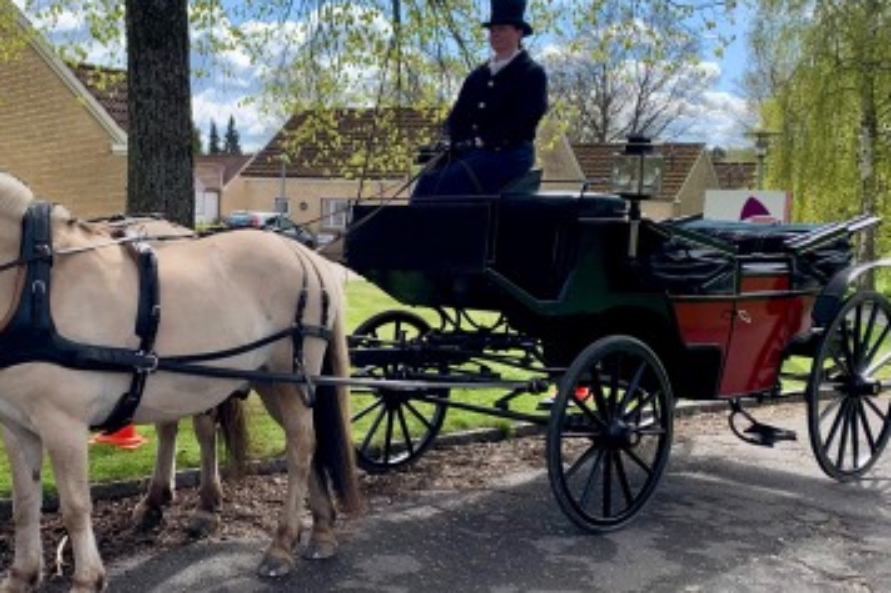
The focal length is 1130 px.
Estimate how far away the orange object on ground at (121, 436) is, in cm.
764.5
